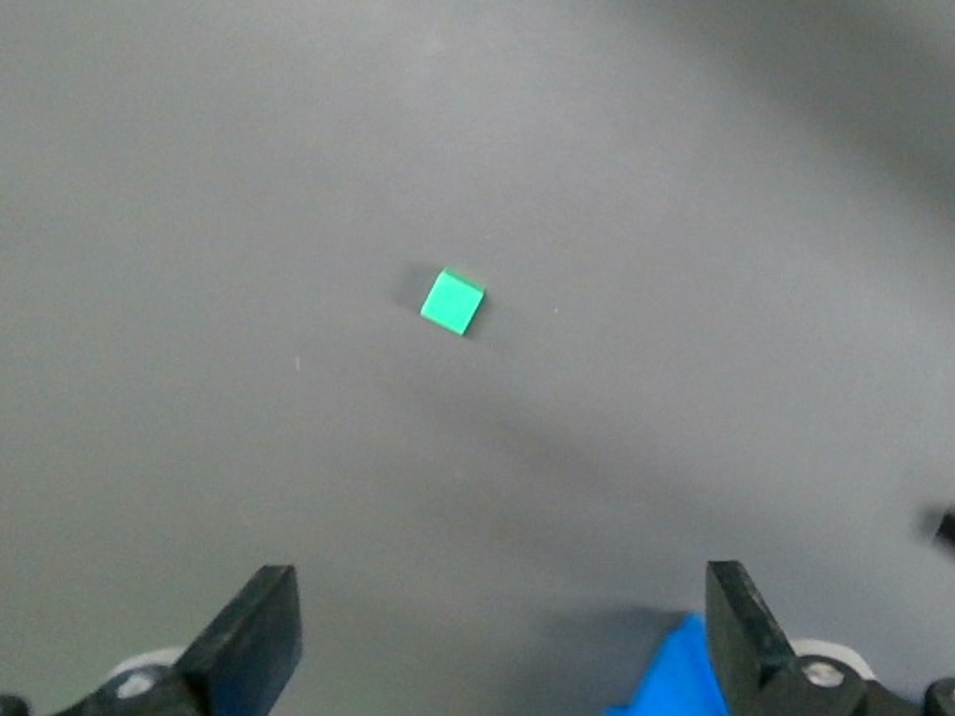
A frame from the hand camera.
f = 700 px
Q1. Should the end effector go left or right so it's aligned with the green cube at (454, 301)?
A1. left

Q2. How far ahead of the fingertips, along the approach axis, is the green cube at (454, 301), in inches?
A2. 15.5

